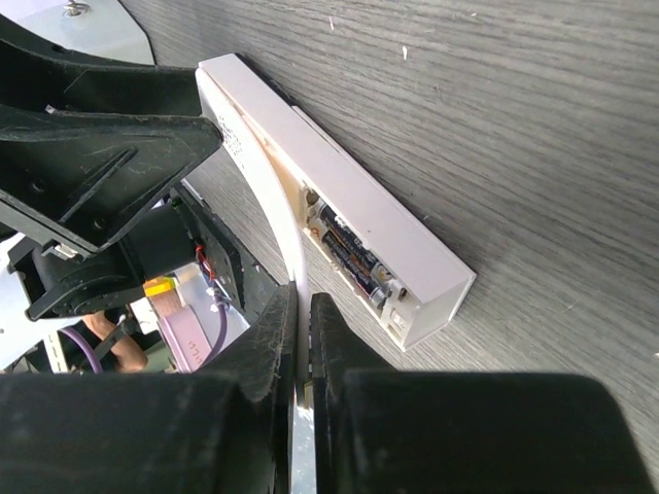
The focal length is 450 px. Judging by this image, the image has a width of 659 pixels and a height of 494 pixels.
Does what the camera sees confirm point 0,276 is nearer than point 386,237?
No

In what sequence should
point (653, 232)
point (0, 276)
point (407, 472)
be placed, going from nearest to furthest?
point (407, 472)
point (653, 232)
point (0, 276)

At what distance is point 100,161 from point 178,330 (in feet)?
1.92

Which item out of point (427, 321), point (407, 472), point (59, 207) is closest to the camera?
point (407, 472)

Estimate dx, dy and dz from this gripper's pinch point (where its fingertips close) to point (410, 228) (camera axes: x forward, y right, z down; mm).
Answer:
(-9, 33, -23)

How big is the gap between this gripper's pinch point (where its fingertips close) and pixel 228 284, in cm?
25.5

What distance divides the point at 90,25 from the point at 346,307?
0.30 metres

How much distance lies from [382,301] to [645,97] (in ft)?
0.27

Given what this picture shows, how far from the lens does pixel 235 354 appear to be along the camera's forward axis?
0.09 metres

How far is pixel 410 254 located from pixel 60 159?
0.489ft

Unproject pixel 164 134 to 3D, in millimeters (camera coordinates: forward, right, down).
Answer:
(180, -68, -46)

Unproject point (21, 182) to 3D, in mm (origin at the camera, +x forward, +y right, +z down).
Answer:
(181, -129, -27)

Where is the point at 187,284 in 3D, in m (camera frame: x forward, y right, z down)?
(0.681, -0.219, 0.058)

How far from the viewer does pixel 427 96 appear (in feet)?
0.40

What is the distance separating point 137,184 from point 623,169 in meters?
0.18

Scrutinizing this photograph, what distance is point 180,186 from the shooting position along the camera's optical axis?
0.43 meters

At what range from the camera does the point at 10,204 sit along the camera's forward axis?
182 millimetres

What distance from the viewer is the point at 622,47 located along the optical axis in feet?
0.26

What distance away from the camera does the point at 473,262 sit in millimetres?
134

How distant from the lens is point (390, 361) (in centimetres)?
20.6

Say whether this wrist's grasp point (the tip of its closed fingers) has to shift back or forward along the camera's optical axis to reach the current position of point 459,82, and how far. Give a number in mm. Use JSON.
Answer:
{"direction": "back", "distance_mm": 38}

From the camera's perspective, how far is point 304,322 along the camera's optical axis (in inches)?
4.85

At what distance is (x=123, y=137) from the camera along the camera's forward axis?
175mm

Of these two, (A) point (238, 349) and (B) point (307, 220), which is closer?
(A) point (238, 349)

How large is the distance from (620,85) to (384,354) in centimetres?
15.2

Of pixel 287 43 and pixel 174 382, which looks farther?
pixel 287 43

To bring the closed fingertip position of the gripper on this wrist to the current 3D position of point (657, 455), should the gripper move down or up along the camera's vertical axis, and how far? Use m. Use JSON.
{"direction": "down", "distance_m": 0.032}
